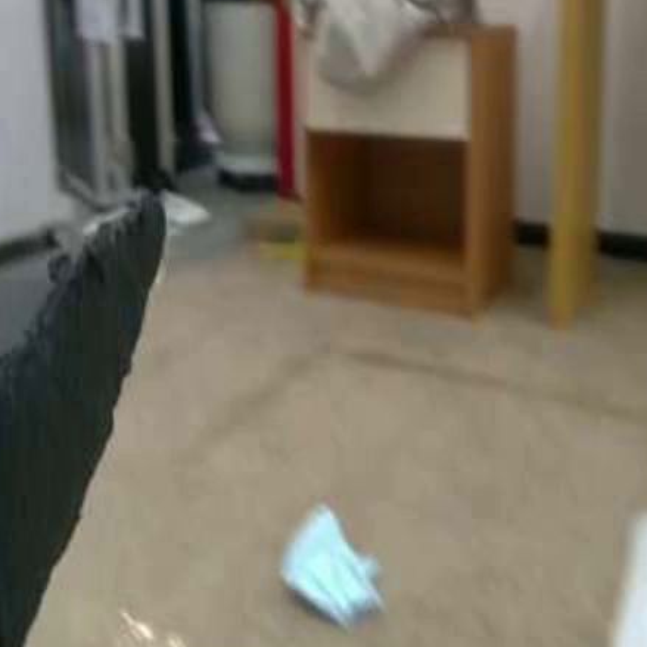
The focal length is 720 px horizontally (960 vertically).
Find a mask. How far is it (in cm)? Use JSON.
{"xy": [330, 571], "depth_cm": 75.1}
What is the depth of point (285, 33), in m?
2.240
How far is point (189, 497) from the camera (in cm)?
90.3
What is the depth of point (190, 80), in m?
2.626
